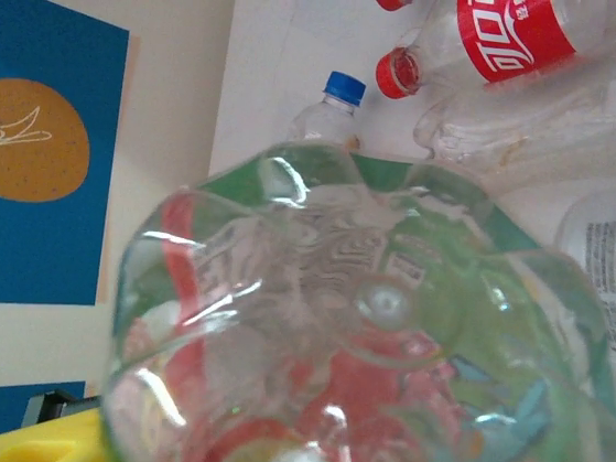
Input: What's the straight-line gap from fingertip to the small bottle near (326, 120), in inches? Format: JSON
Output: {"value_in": 11.2}
